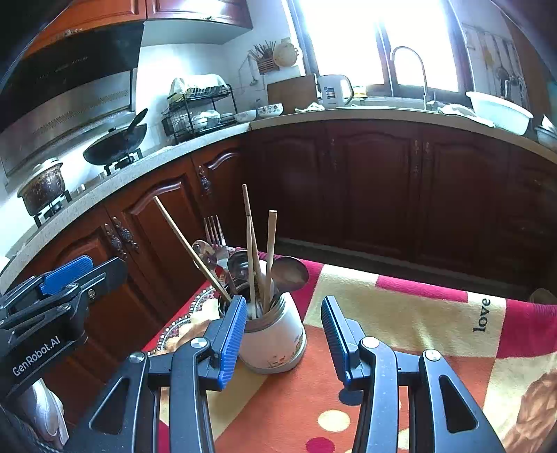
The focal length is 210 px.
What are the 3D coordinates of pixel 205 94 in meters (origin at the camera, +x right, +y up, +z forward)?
(-0.476, 0.970, 1.053)

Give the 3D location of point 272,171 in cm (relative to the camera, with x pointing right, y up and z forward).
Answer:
(-4.1, 40.1, 109.2)

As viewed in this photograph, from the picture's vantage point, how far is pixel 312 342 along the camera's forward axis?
1.013 feet

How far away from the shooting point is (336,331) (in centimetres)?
8.8

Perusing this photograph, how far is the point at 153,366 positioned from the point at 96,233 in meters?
0.708

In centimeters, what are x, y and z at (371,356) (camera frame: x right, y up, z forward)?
(3.5, -4.1, 6.9)

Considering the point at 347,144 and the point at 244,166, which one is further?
the point at 244,166

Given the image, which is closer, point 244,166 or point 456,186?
point 456,186

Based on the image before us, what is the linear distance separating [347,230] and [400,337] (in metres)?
0.867

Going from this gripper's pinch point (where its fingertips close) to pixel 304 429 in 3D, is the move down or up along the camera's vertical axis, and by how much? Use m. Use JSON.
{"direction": "down", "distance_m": 0.197}

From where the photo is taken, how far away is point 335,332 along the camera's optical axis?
89mm

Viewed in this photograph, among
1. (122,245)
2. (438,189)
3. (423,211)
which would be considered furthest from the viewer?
(423,211)

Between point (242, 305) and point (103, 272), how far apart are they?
0.312 ft

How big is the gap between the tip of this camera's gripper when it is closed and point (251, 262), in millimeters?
135

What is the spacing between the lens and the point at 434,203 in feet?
2.403

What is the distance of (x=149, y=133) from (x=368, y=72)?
4.797 ft

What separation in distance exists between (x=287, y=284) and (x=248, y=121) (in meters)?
1.331

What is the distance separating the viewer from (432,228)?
0.800m

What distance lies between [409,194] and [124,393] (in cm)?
99.7

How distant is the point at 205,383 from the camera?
6.2 cm

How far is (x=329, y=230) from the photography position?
1153 mm

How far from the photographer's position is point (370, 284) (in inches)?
12.40

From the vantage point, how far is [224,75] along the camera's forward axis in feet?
4.286

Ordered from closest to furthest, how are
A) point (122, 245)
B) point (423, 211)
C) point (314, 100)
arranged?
point (122, 245)
point (423, 211)
point (314, 100)

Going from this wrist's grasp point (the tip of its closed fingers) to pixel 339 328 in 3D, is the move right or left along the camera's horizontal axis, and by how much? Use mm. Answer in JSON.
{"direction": "right", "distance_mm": 25}

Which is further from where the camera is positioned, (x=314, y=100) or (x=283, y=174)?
(x=314, y=100)

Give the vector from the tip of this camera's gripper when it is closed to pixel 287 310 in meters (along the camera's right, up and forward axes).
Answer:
(0.006, -0.036, 0.111)
